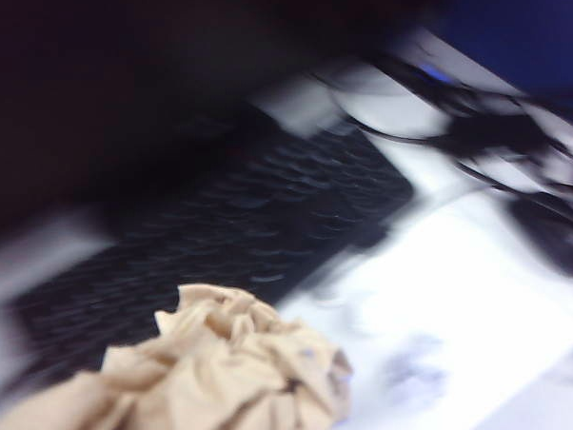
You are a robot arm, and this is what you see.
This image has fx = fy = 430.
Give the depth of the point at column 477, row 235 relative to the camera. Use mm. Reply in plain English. The camera sees the point at column 477, row 235 at a depth of 470 mm.
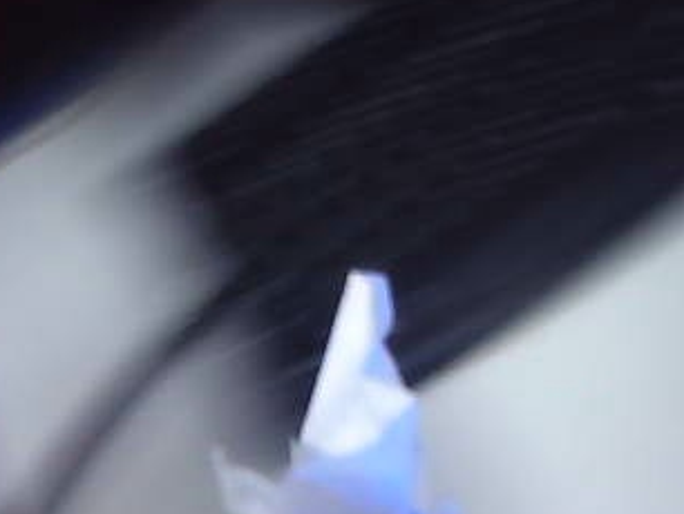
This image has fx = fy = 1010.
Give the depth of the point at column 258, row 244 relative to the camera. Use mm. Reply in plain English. The camera sees the point at column 258, row 244 at a depth of 425 mm.
